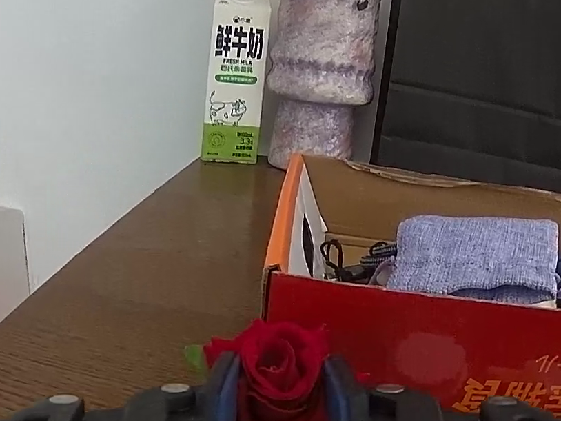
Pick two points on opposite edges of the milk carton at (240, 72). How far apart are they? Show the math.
Physical span: about 6.9 cm
Opposite edges: (208, 70), (264, 75)
Apparent span = sqrt((264 - 208)^2 + (75 - 70)^2) = 56 px
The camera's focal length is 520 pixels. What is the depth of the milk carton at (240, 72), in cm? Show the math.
Distance from the camera = focal length * physical span / apparent span = 520 * 6.9 / 56 = 64.1 cm
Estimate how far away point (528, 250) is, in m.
0.264
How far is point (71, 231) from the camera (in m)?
0.830
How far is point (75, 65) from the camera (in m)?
0.730
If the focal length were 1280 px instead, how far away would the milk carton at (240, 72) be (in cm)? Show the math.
Distance from the camera = focal length * physical span / apparent span = 1280 * 6.9 / 56 = 157.7 cm
